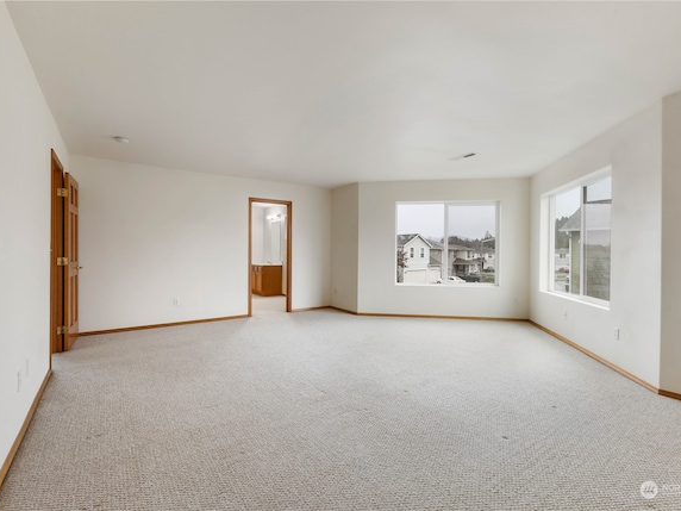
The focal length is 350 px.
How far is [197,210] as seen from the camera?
5.51 meters

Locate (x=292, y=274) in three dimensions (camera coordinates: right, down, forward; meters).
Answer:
(-0.88, 0.35, 6.53)

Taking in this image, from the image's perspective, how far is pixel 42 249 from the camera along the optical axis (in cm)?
286

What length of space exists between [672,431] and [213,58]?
386 centimetres

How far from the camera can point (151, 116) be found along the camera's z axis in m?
3.25

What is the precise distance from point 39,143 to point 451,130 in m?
3.55

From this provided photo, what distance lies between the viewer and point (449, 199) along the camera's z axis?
19.3ft

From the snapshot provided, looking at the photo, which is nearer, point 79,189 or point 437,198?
point 79,189

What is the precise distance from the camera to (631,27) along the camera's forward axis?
75.3 inches

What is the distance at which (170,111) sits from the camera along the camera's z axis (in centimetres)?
314

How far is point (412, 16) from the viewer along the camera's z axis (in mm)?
1842

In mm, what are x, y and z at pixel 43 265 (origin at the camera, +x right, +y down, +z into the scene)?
(-2415, 77, 2925)

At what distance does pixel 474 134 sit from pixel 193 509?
147 inches

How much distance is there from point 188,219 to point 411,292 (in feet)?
12.4

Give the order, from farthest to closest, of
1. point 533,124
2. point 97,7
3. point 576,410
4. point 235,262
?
point 235,262, point 533,124, point 576,410, point 97,7

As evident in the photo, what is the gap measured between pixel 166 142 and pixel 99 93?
48.3 inches

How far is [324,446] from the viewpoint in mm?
2093

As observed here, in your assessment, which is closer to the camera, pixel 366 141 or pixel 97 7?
pixel 97 7

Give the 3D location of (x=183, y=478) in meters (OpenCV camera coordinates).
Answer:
(-0.79, 1.12, 1.80)

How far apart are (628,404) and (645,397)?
0.28m

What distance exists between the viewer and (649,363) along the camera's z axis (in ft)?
9.71

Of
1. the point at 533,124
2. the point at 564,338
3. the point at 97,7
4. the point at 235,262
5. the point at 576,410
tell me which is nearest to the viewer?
the point at 97,7

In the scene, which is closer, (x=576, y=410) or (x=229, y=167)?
(x=576, y=410)
